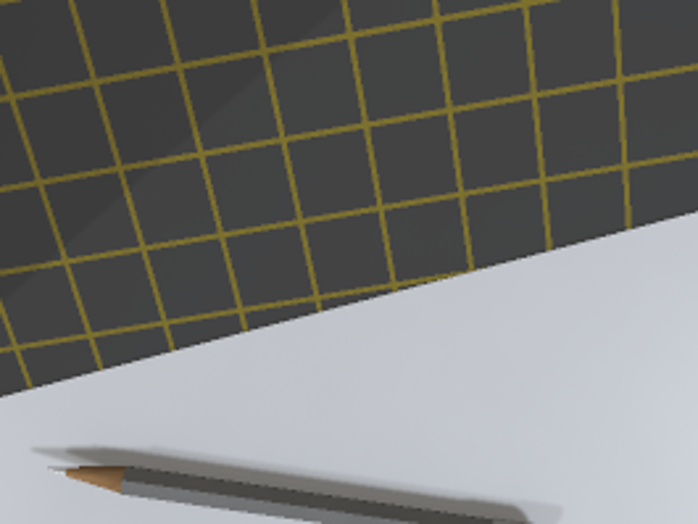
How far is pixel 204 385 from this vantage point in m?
0.215

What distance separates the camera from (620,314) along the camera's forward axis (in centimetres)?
20.5

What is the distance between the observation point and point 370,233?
203 millimetres

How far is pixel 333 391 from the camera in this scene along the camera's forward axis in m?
0.214

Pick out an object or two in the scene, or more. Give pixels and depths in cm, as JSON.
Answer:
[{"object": "pencil", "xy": [309, 506], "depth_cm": 21.5}]

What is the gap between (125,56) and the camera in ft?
0.637
